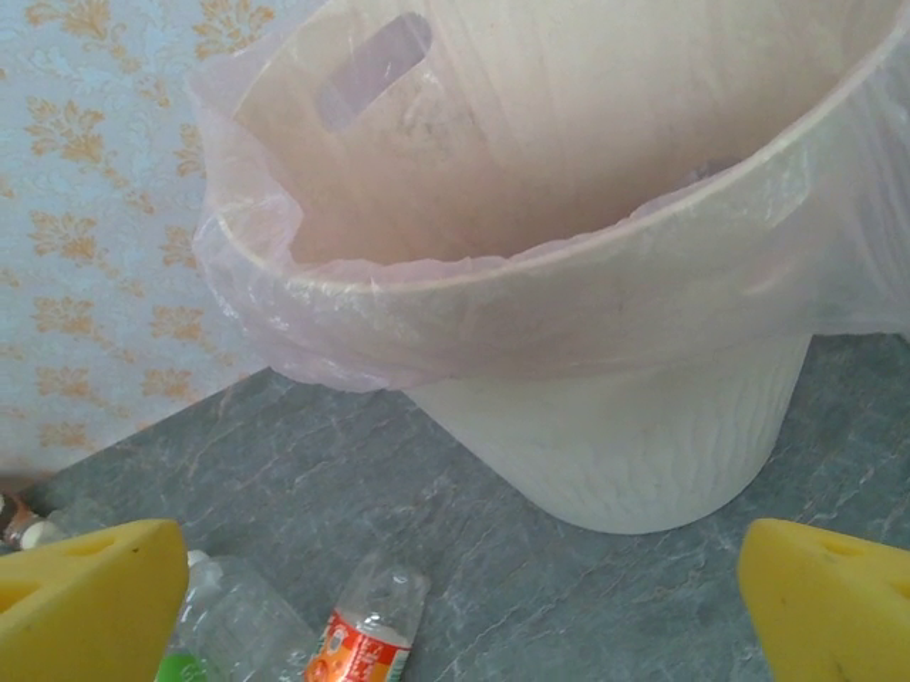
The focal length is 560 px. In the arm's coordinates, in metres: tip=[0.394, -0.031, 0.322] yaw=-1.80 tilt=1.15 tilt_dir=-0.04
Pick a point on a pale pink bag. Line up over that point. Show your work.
Pale pink bag: at (242, 272)
Going straight down, the gripper lands: below the image
Gap right in the image ≈ -0.078 m
Gap up in the image ≈ 0.095 m
Image right, in the arm's axes = (cos(yaw), sin(yaw)) = (cos(-1.80), sin(-1.80)) = (-0.227, -0.974)
Image up, in the arm's axes = (-sin(yaw), cos(yaw)) = (0.974, -0.227)
Move = gap right × image right + gap up × image up = -0.078 × (-0.227, -0.974) + 0.095 × (0.974, -0.227) = (0.110, 0.054) m
Goal = tip + move = (0.394, -0.031) + (0.110, 0.054) = (0.504, 0.023) m
Length of the move = √(0.110² + 0.054²) = 0.123 m
Lined up before the move (within 0.02 m)? 0.123 ≥ 0.02, so no
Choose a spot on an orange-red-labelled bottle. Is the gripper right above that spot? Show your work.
Orange-red-labelled bottle: at (367, 640)
Going straight down, the gripper lands: below the image
Gap right in the image ≈ -0.168 m
Gap up in the image ≈ 0.031 m
Image right, in the arm's axes = (cos(yaw), sin(yaw)) = (cos(-1.80), sin(-1.80)) = (-0.227, -0.974)
Image up, in the arm's axes = (-sin(yaw), cos(yaw)) = (0.974, -0.227)
Move = gap right × image right + gap up × image up = -0.168 × (-0.227, -0.974) + 0.031 × (0.974, -0.227) = (0.068, 0.157) m
Goal = tip + move = (0.394, -0.031) + (0.068, 0.157) = (0.462, 0.126) m
Length of the move = √(0.068² + 0.157²) = 0.171 m
Lined up (within 0.02 m)? 0.171 ≥ 0.02, so no
